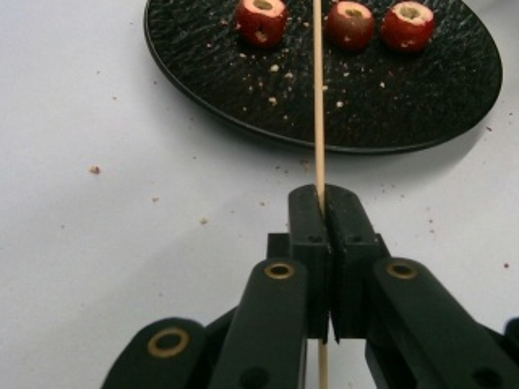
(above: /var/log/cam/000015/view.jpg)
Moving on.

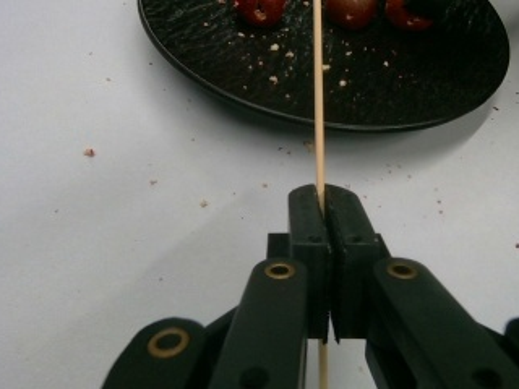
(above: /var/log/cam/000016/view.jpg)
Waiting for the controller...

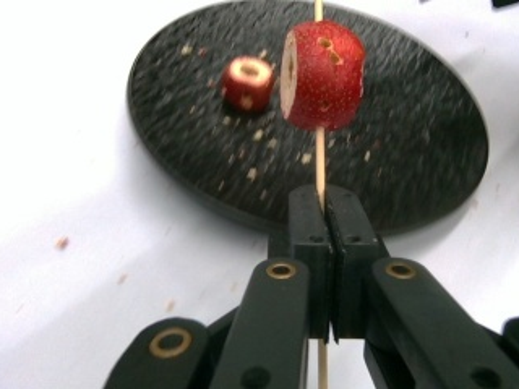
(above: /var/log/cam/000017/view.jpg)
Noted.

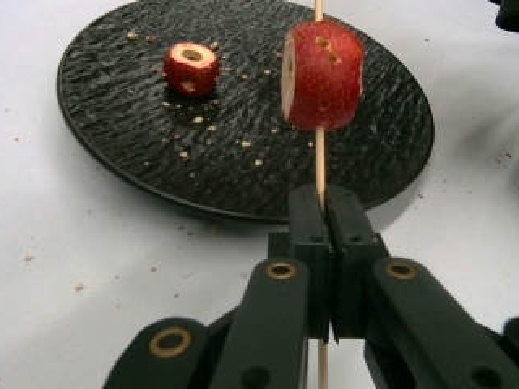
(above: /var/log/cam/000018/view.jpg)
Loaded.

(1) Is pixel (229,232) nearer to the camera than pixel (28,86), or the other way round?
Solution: pixel (229,232)
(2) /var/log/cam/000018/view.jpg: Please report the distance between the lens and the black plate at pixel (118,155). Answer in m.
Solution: 0.153
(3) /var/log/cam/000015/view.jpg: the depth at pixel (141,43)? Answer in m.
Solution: 0.218
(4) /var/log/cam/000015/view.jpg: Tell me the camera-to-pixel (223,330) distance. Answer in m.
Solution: 0.067
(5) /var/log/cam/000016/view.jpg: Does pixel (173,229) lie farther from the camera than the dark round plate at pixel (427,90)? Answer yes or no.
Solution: No.
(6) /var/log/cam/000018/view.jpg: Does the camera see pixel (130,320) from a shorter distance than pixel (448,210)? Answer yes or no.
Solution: Yes.
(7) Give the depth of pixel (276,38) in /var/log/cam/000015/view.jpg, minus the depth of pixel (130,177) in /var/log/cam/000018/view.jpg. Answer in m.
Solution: 0.059
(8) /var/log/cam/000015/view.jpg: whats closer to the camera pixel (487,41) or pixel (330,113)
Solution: pixel (330,113)
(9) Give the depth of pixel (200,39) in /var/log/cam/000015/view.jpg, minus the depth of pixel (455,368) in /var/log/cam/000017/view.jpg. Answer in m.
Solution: 0.159
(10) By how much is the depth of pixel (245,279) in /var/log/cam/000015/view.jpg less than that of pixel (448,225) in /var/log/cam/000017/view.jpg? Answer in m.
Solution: 0.042
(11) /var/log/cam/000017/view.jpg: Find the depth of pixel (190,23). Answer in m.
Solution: 0.235
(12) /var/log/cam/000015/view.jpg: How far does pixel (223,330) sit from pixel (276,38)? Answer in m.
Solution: 0.179
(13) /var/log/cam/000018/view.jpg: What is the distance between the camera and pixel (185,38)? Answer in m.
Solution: 0.234
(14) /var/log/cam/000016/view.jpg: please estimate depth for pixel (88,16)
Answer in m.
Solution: 0.210
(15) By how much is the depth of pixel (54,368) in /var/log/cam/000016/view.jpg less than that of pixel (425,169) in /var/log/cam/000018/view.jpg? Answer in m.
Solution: 0.093
